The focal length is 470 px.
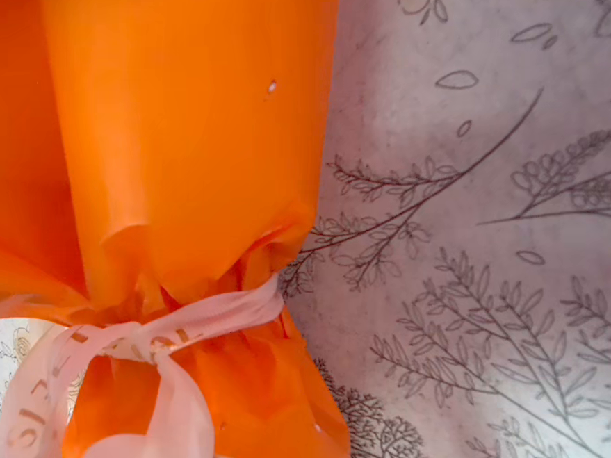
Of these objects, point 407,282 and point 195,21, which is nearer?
point 195,21

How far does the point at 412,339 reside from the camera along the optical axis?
0.147 metres

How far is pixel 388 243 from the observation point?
0.482 ft

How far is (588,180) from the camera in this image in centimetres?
12.7

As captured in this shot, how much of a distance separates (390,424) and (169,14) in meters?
0.124

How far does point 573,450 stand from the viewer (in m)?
0.133

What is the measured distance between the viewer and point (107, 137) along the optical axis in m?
0.098

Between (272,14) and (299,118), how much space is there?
21 mm

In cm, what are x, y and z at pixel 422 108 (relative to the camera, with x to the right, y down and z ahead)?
(2.8, -2.9, 14.0)

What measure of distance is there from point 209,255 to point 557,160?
0.083m

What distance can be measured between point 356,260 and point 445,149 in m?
0.037

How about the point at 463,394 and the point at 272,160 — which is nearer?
the point at 272,160

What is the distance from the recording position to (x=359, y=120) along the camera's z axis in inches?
5.80

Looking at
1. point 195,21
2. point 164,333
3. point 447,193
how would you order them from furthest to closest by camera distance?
1. point 447,193
2. point 164,333
3. point 195,21

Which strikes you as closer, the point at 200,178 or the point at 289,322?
the point at 200,178

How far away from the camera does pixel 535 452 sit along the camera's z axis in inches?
5.36

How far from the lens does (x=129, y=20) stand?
0.092m

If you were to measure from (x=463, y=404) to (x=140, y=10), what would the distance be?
0.125 meters

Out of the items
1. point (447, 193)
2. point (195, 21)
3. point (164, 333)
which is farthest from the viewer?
point (447, 193)

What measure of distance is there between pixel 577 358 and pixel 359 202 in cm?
6.3

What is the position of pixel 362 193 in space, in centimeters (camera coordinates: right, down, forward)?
(1.5, -0.9, 14.9)

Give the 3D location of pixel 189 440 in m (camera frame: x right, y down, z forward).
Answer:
(-0.023, 0.040, 0.089)

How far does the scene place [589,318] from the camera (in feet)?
0.424
